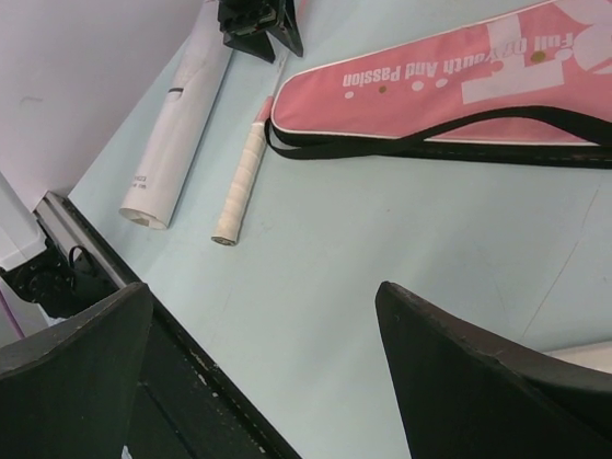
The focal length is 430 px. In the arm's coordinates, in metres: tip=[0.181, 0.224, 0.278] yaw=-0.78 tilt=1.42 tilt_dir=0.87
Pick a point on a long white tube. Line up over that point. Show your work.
Long white tube: pixel (150, 199)
Where the gripper would land: (426, 400)
Offset right in the image ≈ -0.277 m
Offset up in the image ≈ 0.256 m
Image right, in the arm's axes = (cos(yaw), sin(yaw)) = (cos(-0.78), sin(-0.78)) = (0.711, -0.703)
Image up, in the arm's axes = (-sin(yaw), cos(yaw)) = (0.703, 0.711)
Move = offset right × image right + offset up × image up = -0.277 × (0.711, -0.703) + 0.256 × (0.703, 0.711) = (-0.017, 0.377) m
New position = tip + move = (0.181, 0.224) + (-0.017, 0.377) = (0.164, 0.601) m
Distance to move = √((-0.017)² + 0.377²) = 0.377 m
Already lined up (within 0.02 m)? 0.377 ≥ 0.02, so no
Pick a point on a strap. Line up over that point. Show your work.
Strap: pixel (593, 130)
Where the gripper would land: (426, 400)
Offset right in the image ≈ 0.175 m
Offset up in the image ≈ 0.190 m
Image right, in the arm's axes = (cos(yaw), sin(yaw)) = (cos(-0.78), sin(-0.78)) = (0.711, -0.703)
Image up, in the arm's axes = (-sin(yaw), cos(yaw)) = (0.703, 0.711)
Move = offset right × image right + offset up × image up = 0.175 × (0.711, -0.703) + 0.190 × (0.703, 0.711) = (0.258, 0.012) m
New position = tip + move = (0.181, 0.224) + (0.258, 0.012) = (0.439, 0.236) m
Distance to move = √(0.258² + 0.012²) = 0.258 m
Already lined up (within 0.02 m)? 0.258 ≥ 0.02, so no
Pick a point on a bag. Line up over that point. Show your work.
Bag: pixel (508, 88)
Where the gripper would land: (426, 400)
Offset right in the image ≈ 0.131 m
Offset up in the image ≈ 0.263 m
Image right, in the arm's axes = (cos(yaw), sin(yaw)) = (cos(-0.78), sin(-0.78)) = (0.711, -0.703)
Image up, in the arm's axes = (-sin(yaw), cos(yaw)) = (0.703, 0.711)
Move = offset right × image right + offset up × image up = 0.131 × (0.711, -0.703) + 0.263 × (0.703, 0.711) = (0.278, 0.095) m
New position = tip + move = (0.181, 0.224) + (0.278, 0.095) = (0.459, 0.319) m
Distance to move = √(0.278² + 0.095²) = 0.294 m
Already lined up (within 0.02 m)? 0.294 ≥ 0.02, so no
